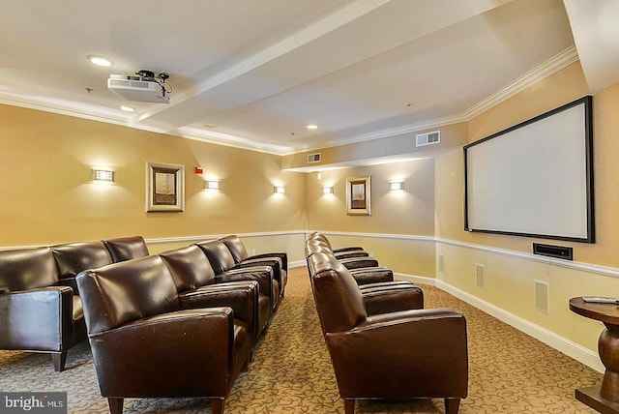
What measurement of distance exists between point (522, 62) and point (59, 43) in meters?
4.05

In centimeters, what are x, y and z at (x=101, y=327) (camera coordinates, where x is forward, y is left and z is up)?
(182, 119, -69)

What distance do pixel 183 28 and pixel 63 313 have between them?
2.41 m

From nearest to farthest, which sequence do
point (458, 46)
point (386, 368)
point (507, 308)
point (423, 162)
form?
point (386, 368)
point (458, 46)
point (507, 308)
point (423, 162)

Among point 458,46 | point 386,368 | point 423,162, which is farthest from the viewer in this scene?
point 423,162

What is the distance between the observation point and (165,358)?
1817 mm

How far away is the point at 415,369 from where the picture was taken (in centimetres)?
182

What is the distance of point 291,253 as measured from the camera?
7.18 metres

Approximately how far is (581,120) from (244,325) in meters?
3.20

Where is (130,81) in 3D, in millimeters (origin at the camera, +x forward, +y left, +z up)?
(2959, 1665, 1163)

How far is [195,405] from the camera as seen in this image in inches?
82.4

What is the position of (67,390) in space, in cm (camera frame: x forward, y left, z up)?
(230, 175, -132)

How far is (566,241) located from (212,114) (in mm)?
4012

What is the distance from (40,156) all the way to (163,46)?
2.53m

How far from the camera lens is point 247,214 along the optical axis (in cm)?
633

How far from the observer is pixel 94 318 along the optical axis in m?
1.83

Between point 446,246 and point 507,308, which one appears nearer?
point 507,308

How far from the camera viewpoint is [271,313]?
11.8 ft

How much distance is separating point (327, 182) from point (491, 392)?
5164 millimetres

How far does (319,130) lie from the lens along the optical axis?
543 cm

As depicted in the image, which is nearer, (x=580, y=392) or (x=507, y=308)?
(x=580, y=392)

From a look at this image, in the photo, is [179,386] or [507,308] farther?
[507,308]

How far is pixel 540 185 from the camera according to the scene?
3102 mm
